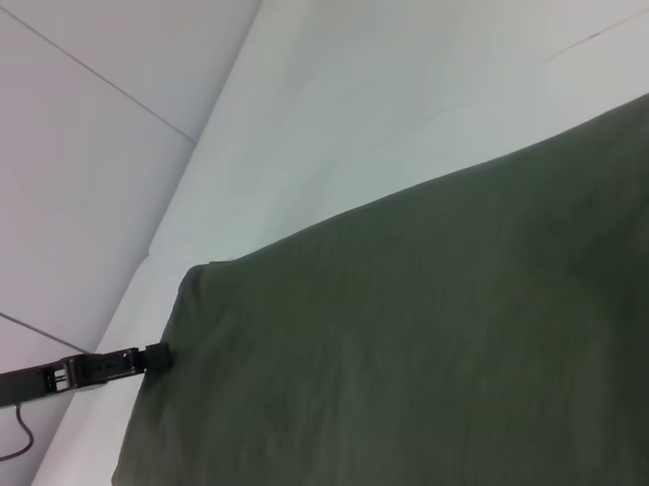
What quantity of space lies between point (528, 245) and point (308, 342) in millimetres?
181

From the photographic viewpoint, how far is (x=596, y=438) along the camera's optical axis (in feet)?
0.794

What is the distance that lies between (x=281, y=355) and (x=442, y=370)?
0.167 metres

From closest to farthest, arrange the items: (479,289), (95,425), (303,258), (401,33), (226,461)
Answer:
(479,289)
(226,461)
(303,258)
(401,33)
(95,425)

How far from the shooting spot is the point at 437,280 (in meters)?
0.366

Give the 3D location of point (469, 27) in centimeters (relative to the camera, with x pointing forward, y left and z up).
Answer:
(50.0, -11.2, 17.6)

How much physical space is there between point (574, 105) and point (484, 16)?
169 millimetres

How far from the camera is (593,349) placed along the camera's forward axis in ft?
0.864

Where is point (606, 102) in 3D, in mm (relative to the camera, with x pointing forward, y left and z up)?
(336, -149, 77)

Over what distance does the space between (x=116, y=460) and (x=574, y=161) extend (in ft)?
1.695

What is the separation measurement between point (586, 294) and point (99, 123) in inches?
33.22

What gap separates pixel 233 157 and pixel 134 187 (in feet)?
0.736

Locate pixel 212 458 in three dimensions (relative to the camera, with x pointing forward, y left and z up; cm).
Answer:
(45.6, 8.7, -15.7)

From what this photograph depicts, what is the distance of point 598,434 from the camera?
24.3cm

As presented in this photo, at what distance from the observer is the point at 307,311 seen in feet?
1.525

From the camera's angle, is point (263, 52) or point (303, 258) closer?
point (303, 258)

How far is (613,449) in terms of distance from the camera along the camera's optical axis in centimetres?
23.5

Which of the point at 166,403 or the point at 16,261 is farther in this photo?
the point at 16,261

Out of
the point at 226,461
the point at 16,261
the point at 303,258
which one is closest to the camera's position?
the point at 226,461

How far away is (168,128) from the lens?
3.335 ft

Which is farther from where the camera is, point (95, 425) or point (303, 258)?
point (95, 425)

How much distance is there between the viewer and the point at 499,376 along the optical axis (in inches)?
11.61

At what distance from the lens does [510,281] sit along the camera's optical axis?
1.049 feet
